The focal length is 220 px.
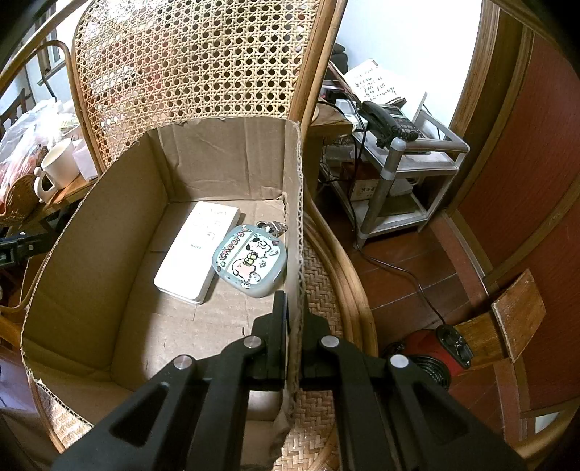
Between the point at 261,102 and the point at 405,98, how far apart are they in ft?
2.212

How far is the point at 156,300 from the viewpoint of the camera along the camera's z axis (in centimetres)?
17.8

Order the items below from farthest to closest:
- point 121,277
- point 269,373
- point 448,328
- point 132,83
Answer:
1. point 448,328
2. point 132,83
3. point 121,277
4. point 269,373

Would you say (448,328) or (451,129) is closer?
(448,328)

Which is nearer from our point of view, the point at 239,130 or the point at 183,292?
the point at 183,292

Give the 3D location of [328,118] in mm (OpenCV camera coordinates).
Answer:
(81, -250, 402)

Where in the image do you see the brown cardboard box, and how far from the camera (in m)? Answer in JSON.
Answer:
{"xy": [108, 236], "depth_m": 0.146}

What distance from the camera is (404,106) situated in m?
0.614

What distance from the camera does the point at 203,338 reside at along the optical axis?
0.544 feet

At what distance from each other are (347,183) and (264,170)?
58.1 cm

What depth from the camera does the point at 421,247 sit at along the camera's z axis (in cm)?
77.3

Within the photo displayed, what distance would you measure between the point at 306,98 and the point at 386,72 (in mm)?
688

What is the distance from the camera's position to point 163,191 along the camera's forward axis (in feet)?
0.766

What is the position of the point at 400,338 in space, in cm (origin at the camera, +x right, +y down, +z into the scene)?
(34.7, 30.2, 58.1)

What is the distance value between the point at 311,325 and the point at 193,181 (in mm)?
216

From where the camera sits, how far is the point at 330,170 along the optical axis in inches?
32.02

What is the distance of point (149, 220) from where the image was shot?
8.31 inches

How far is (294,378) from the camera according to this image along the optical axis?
68 millimetres
